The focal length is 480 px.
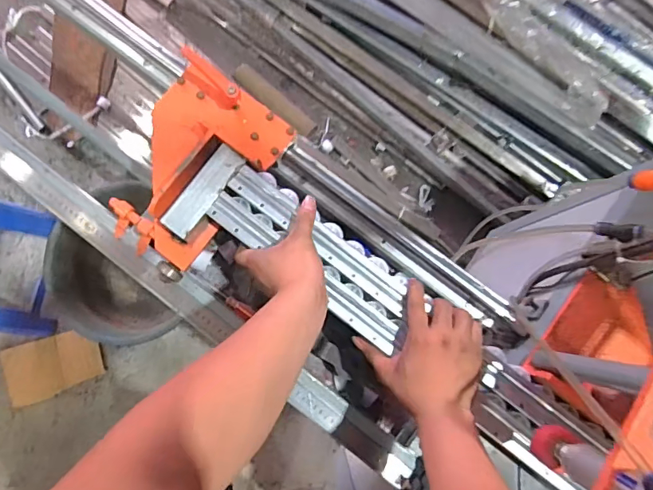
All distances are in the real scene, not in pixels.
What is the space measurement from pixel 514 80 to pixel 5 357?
153.7 cm

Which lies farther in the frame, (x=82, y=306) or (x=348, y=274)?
(x=82, y=306)

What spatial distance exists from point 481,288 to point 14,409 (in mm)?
1253

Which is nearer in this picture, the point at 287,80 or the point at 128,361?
the point at 128,361

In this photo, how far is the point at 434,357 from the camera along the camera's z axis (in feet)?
1.761

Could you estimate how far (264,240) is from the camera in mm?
595

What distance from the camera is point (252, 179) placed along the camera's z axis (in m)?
0.606

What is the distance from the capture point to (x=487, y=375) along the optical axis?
1.906ft

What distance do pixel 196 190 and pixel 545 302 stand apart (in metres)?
0.496

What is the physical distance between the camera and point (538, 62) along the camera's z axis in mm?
1267

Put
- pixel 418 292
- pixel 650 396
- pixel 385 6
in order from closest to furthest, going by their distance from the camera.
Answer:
pixel 650 396, pixel 418 292, pixel 385 6

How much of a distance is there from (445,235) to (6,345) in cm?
121.7

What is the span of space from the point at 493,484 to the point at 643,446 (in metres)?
0.124

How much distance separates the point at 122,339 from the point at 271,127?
2.815 ft

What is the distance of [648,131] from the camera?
4.254 feet

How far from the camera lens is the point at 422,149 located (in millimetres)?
1324

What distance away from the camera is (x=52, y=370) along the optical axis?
49.82 inches

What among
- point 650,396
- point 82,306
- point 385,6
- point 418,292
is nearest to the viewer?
point 650,396

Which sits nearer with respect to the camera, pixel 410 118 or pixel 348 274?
pixel 348 274

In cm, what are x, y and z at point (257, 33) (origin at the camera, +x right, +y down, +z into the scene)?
(-20.4, -62.3, 140.3)

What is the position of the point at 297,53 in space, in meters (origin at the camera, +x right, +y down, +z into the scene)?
(-0.084, -0.554, 1.383)

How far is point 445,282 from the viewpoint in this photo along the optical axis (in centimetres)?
68.6

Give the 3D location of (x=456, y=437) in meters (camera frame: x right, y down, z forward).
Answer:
(0.127, 0.189, 0.475)
